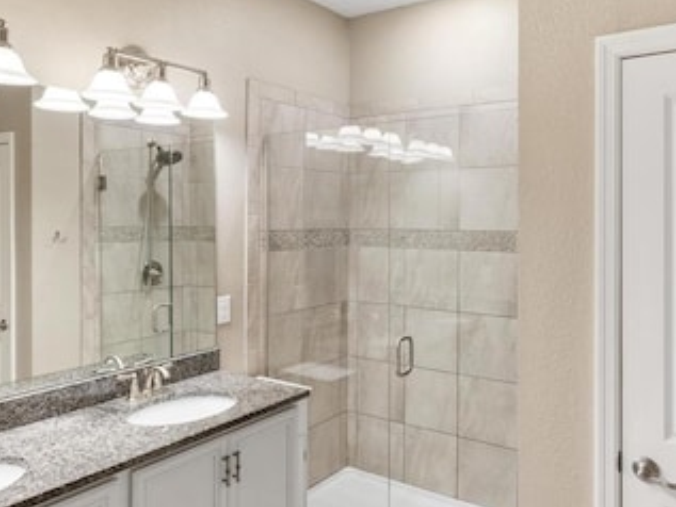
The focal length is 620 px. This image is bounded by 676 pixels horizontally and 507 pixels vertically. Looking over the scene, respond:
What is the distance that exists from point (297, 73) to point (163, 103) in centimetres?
96

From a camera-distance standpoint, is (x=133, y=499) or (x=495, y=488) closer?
(x=133, y=499)

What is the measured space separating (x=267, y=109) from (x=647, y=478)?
7.47 ft

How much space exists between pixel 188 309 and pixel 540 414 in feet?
5.14

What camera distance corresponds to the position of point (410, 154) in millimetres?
3160

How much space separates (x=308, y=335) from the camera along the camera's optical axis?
3292 millimetres

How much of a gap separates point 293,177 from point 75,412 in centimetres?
147

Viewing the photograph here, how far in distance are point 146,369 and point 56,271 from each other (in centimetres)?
52

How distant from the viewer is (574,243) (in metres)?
1.68

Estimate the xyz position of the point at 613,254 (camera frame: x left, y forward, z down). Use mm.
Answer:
(-725, 1586, 1)

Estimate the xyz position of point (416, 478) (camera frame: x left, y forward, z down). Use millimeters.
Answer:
(-425, 3300, 1175)

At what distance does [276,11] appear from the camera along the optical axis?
309 cm

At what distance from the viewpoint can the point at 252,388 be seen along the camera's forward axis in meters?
2.59

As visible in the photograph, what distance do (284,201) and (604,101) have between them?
185 cm

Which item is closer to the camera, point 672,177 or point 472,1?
point 672,177

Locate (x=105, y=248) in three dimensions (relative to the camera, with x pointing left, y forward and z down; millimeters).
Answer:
(860, 2404, -25)

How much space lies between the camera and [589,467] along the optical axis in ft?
5.51

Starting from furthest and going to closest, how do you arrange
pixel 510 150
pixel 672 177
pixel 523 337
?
pixel 510 150
pixel 523 337
pixel 672 177

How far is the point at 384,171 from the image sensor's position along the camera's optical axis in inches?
127

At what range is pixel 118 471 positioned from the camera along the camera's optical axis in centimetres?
183

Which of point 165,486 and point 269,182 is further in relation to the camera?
point 269,182

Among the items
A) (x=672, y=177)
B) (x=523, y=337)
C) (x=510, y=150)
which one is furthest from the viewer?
(x=510, y=150)

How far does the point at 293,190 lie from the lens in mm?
3179
